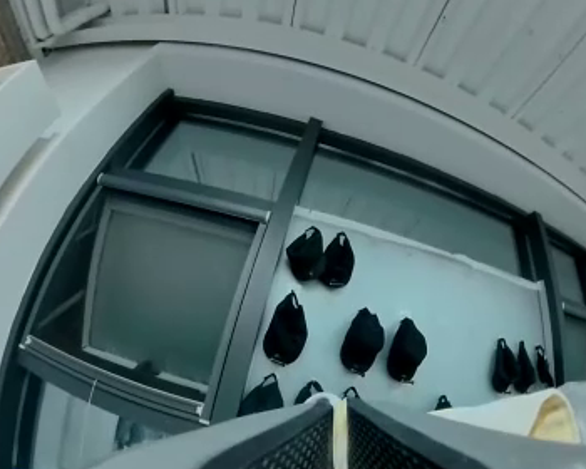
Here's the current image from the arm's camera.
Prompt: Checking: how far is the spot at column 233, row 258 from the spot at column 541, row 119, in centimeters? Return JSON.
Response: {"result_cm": 203.7}

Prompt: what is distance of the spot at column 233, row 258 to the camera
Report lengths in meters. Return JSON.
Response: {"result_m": 1.119}

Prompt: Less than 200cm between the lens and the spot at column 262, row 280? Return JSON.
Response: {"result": true}

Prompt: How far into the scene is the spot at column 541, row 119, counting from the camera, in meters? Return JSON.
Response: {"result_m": 1.130}

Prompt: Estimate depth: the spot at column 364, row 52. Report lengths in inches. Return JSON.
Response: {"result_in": 50.2}

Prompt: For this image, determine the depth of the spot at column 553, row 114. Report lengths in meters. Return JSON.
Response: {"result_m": 1.062}

